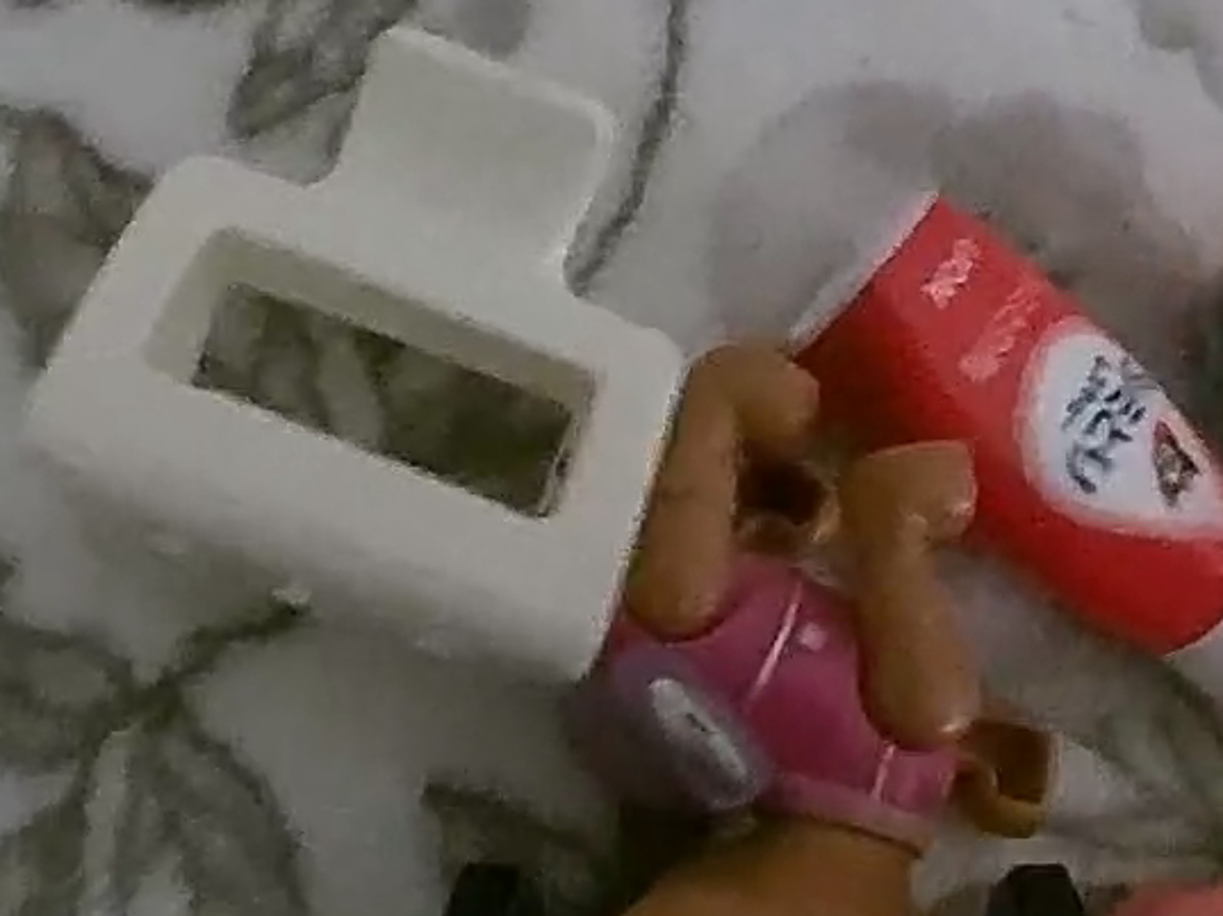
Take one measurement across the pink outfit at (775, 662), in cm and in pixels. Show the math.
Actual size ≈ 2.2 cm
Edge pixels: (754, 809), (789, 566)
Size in the image = √((789 - 754)² + (809 - 566)²) = 246 px
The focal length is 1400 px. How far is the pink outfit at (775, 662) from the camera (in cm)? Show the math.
Depth = focal length × actual size / size in the image = 1400 × 2.2 / 246 = 12.5 cm
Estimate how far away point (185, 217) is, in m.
0.114
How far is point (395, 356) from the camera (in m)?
0.141
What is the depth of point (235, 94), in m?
0.140
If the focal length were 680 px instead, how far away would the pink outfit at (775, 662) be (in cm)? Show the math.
Depth = focal length × actual size / size in the image = 680 × 2.2 / 246 = 6.1 cm
